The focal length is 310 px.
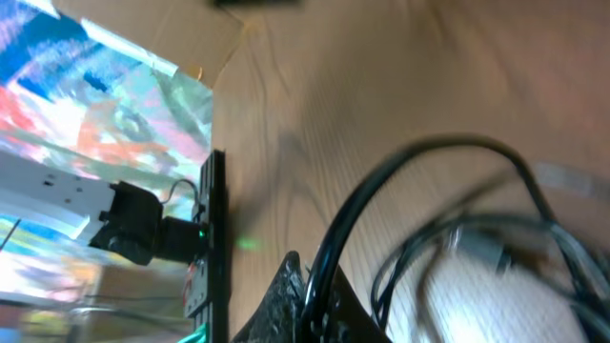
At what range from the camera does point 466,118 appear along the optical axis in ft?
0.724

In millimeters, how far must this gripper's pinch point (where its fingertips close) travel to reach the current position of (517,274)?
138

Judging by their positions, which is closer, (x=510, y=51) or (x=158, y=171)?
(x=510, y=51)

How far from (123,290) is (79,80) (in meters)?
0.865

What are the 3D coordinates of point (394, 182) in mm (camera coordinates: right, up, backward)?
(75, -10, -254)

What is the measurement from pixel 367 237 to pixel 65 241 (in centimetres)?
150.2

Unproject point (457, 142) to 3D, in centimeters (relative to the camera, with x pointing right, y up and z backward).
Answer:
(11.1, 2.0, -22.1)

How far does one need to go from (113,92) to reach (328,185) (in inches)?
32.24

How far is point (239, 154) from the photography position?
543 mm

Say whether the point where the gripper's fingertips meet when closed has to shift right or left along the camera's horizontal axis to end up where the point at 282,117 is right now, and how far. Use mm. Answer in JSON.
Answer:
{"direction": "left", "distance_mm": 29}

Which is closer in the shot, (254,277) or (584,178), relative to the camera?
(584,178)

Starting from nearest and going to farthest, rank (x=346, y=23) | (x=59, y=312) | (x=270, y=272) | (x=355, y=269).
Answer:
(x=355, y=269) → (x=270, y=272) → (x=346, y=23) → (x=59, y=312)

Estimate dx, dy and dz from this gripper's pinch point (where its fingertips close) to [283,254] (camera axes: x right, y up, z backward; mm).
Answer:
(-20, -58, -245)

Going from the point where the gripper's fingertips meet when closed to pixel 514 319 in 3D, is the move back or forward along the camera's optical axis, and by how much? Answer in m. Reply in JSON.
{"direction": "forward", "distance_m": 0.065}

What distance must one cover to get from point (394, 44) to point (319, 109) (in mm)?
114

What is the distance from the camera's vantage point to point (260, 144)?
489 millimetres

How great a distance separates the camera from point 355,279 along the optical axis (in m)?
0.251

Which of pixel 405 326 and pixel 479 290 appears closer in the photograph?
pixel 479 290

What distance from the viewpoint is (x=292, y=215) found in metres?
0.353

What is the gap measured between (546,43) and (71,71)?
996 mm

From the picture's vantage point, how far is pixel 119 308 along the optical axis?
1220 mm

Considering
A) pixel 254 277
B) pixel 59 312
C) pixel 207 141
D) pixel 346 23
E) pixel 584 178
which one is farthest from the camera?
pixel 59 312

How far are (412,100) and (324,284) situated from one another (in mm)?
234

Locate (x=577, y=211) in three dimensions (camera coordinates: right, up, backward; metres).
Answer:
(0.139, -0.021, -0.155)

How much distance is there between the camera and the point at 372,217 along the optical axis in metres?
0.258

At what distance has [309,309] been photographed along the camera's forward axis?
0.066 metres

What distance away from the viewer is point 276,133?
454mm
